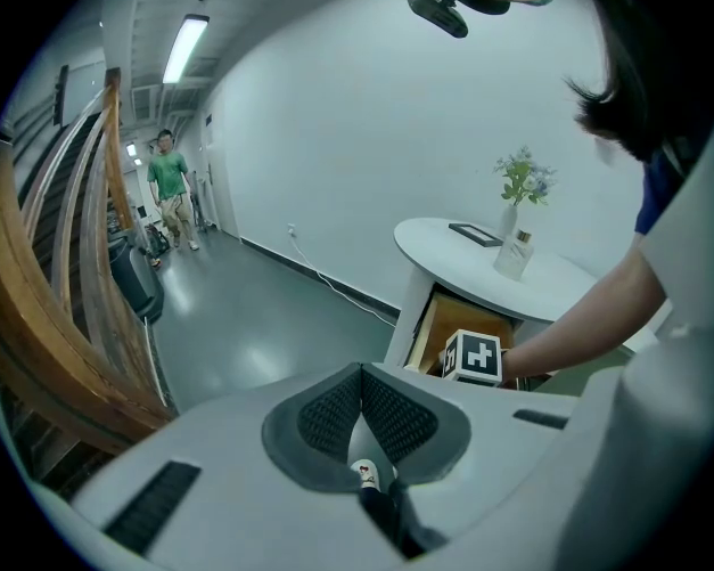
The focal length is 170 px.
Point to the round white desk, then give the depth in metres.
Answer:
[468,259], 0.340 metres

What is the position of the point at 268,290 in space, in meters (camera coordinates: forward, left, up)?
(1.303, 0.721, -0.039)

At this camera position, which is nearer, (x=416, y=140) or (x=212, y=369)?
(x=416, y=140)

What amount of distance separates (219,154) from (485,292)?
2680 mm

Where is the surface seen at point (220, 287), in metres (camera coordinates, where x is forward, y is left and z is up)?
(1.263, 1.186, -0.026)

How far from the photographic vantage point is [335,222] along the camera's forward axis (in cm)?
105.8

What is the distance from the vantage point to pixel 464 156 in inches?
21.08

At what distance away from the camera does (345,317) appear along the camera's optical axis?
1160 millimetres

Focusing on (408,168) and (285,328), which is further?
(285,328)

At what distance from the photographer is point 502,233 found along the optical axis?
0.51 meters

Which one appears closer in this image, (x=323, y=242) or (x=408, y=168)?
(x=408, y=168)

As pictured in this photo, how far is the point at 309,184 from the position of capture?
1009mm

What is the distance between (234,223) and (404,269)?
7.242 ft

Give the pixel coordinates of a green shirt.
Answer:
(169, 187)

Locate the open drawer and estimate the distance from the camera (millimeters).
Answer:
[473, 318], 398 millimeters

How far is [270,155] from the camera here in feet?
3.42

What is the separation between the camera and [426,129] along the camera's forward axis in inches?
21.55

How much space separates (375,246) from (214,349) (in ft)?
3.78

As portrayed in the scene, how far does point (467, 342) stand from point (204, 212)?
12.030 feet

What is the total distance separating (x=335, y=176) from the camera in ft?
2.91
